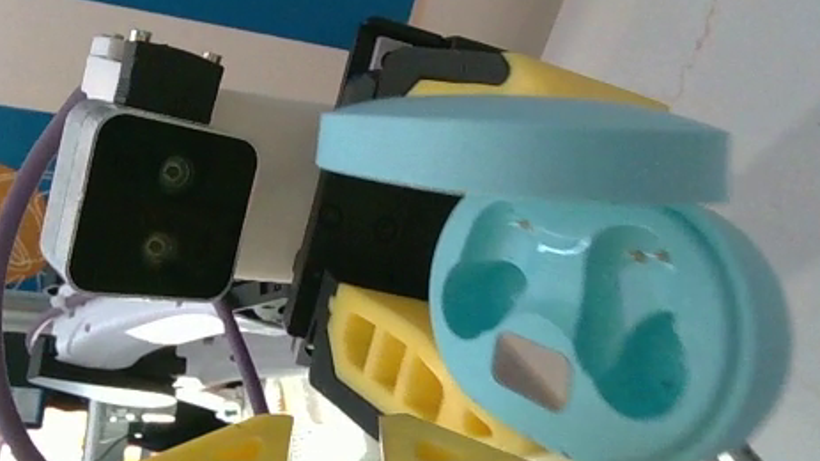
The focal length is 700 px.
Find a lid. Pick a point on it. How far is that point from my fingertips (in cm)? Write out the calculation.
Where the fingertips would meet: at (339, 446), depth ≈ 9.4 cm
Lid: at (542, 148), depth ≈ 7.0 cm
Ahead = object depth − fingertip depth = 7.0 − 9.4 = -2.4 cm
Right of the fingertips ≈ 2.0 cm
Down from the fingertips ≈ -3.9 cm
Straight-line distance = √(ahead² + right² + down²) = √((-2.4)² + 2.0² + (-3.9)²) = 5.0 cm
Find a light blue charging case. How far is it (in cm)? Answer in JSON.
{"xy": [610, 320], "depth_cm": 9.4}
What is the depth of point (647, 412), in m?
0.086
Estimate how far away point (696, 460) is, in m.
0.082
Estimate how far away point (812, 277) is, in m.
0.399
